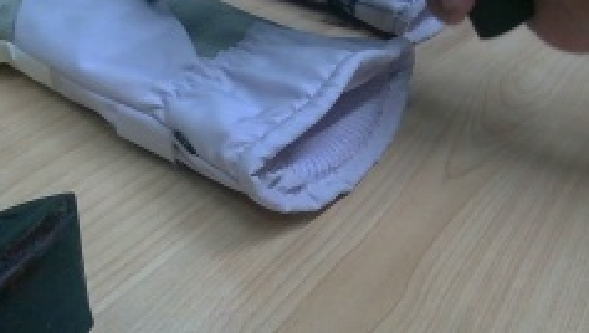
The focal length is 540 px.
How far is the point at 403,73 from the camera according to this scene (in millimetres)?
229

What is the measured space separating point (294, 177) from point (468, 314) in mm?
70

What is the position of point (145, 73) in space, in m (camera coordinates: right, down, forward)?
(-0.054, -0.034, 0.198)

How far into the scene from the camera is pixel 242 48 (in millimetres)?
208

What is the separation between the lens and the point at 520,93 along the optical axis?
0.944 ft

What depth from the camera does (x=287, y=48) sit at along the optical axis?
20.5 centimetres

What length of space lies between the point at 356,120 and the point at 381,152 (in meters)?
0.020

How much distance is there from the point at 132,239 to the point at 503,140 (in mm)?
169

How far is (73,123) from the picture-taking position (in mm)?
220

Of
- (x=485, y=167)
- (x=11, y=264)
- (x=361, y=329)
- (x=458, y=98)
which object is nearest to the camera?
(x=11, y=264)

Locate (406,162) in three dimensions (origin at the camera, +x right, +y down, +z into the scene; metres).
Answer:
(0.046, -0.001, 0.224)

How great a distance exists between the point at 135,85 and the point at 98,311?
84 millimetres

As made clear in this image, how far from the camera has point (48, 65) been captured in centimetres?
21.5

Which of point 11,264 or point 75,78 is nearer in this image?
point 11,264

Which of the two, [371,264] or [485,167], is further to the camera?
[485,167]

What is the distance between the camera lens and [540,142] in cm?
24.8

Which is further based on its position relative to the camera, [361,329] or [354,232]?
[354,232]

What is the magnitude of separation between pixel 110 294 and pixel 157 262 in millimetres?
18

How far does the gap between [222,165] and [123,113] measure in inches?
1.98

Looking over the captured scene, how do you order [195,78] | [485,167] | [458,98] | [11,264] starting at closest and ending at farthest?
[11,264] → [195,78] → [485,167] → [458,98]

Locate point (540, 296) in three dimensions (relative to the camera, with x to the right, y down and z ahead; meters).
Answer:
(0.079, 0.042, 0.171)

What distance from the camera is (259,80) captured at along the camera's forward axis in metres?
0.189

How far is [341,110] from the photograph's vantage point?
0.207 meters
